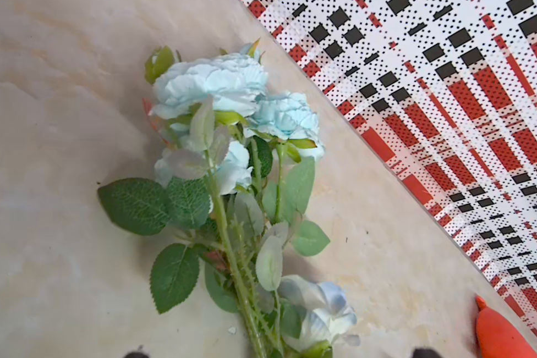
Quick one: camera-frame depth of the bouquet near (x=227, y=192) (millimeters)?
258 mm.
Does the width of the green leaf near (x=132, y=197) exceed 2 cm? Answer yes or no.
Yes.
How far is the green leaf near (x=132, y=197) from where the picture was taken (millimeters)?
244 mm.
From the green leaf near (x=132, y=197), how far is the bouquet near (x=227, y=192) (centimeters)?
6.2 cm.
